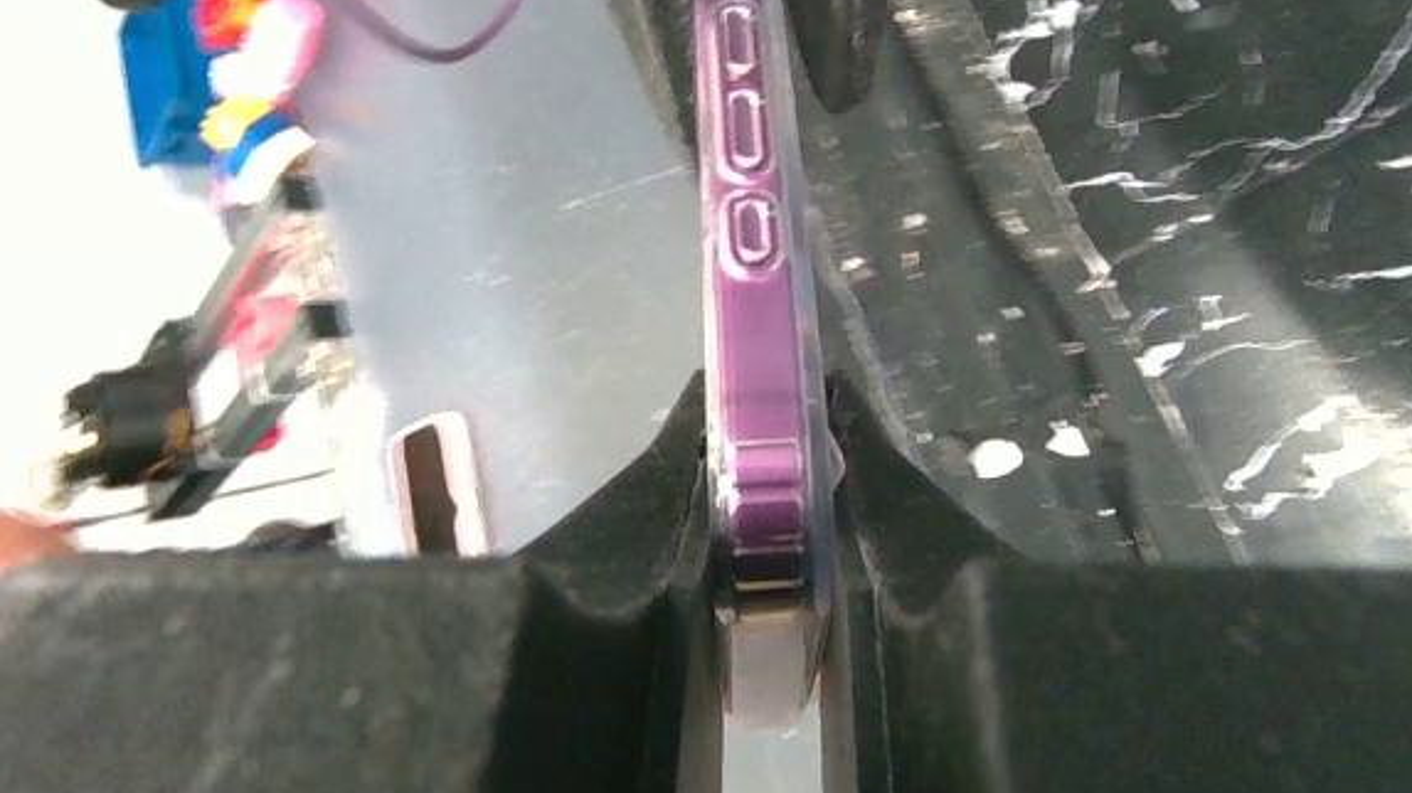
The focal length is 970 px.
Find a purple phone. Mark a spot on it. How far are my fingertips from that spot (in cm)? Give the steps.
Where the fingertips would meet: at (780, 389), depth: about 14.9 cm
Purple phone: at (770, 442), depth: about 8.7 cm
Ahead = object depth - fingertip depth = 8.7 - 14.9 = -6.2 cm
Right of the fingertips: about 0.0 cm
Down from the fingertips: about -0.4 cm
Total distance = sqrt(ahead^2 + right^2 + down^2) = sqrt((-6.2)^2 + 0.0^2 + (-0.4)^2) = 6.2 cm
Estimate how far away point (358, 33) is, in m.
0.693
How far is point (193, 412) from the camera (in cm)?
85.8
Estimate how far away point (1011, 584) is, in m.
0.037
